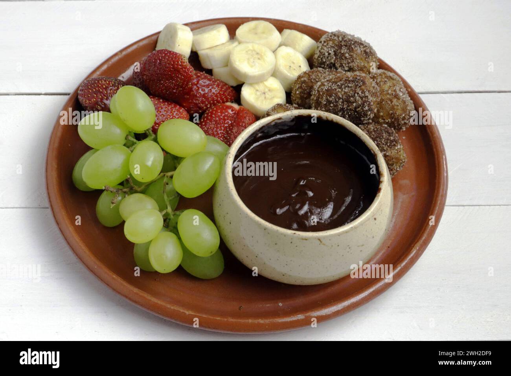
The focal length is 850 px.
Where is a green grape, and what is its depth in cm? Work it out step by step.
Location: (102, 130)
Endpoints: (78, 127), (127, 132)
Span in pixels = sqrt((127 - 78)^2 + (132 - 127)^2) = 49 px
Physical span ≈ 2.9 cm
Depth = focal length * physical span / span in pixels = 850 * 2.9 / 49 = 50.3 cm
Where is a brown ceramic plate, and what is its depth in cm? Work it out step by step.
Location: (236, 279)
Endpoints: (58, 223), (432, 236)
Span in pixels = sqrt((432 - 58)^2 + (236 - 223)^2) = 374 px
Physical span ≈ 21.5 cm
Depth = focal length * physical span / span in pixels = 850 * 21.5 / 374 = 48.9 cm
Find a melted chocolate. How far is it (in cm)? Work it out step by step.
Location: (306, 175)
Endpoints: (232, 168), (378, 182)
Span in pixels = sqrt((378 - 232)^2 + (182 - 168)^2) = 147 px
Physical span ≈ 8.1 cm
Depth = focal length * physical span / span in pixels = 850 * 8.1 / 147 = 46.8 cm
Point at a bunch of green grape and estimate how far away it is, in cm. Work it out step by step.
Location: (152, 182)
Endpoints: (111, 101), (203, 277)
Span in pixels = sqrt((203 - 111)^2 + (277 - 101)^2) = 199 px
Physical span ≈ 11.3 cm
Depth = focal length * physical span / span in pixels = 850 * 11.3 / 199 = 48.3 cm
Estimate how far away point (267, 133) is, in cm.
47.6
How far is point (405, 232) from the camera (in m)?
0.50
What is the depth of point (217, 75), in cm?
57.3
